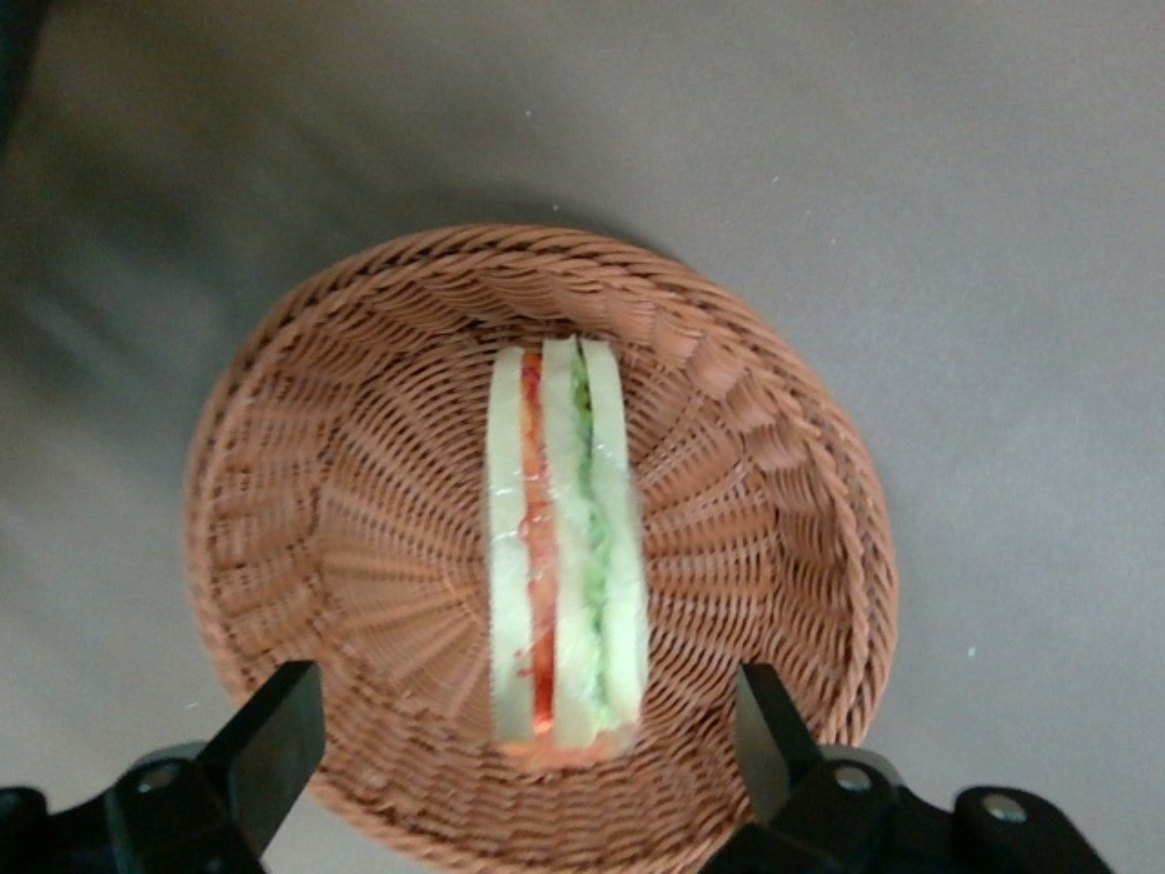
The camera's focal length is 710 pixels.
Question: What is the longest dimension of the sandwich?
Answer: 5.9in.

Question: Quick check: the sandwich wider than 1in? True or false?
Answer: True.

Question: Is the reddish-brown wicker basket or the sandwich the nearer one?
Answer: The sandwich.

